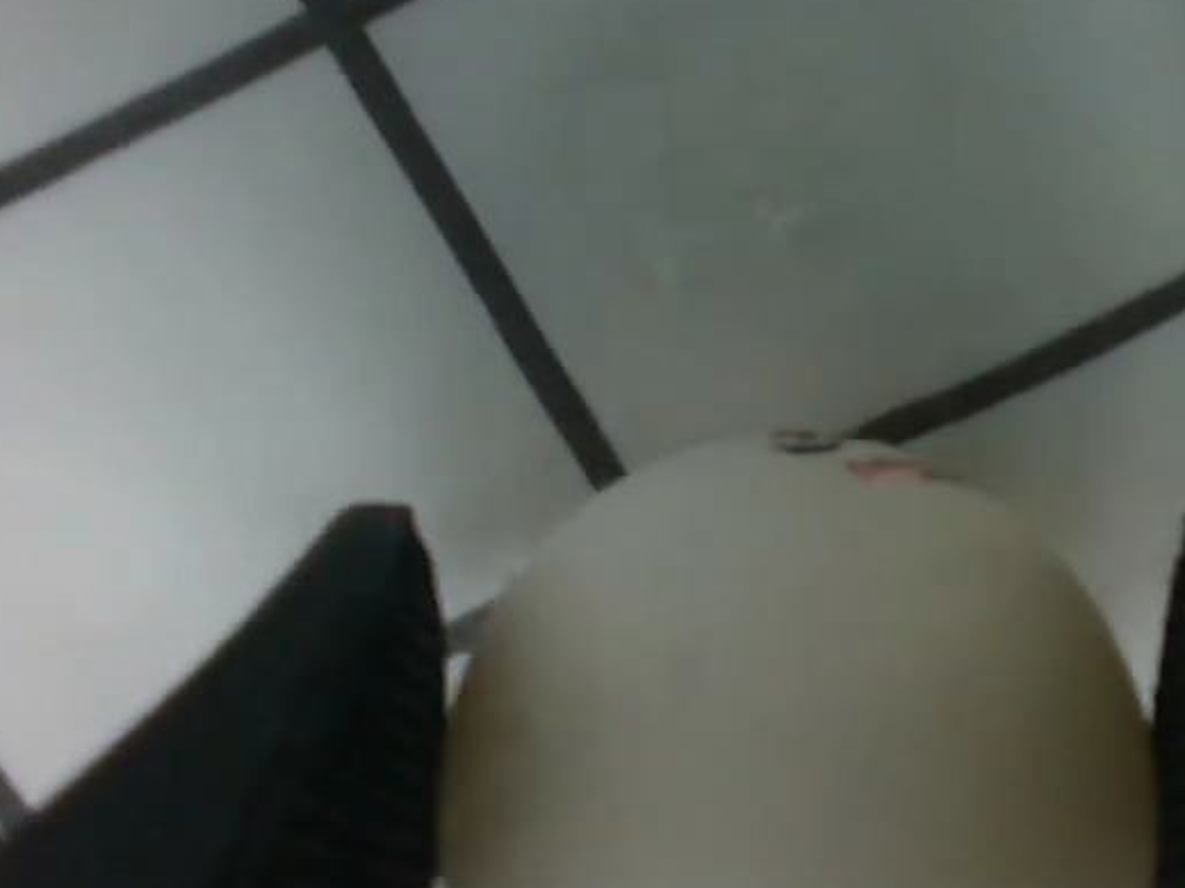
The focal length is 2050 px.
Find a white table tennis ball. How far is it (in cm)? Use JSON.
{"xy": [796, 736], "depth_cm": 9.9}
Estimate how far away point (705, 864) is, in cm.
9.7
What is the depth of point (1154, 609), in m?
0.133
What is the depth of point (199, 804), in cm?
8.4
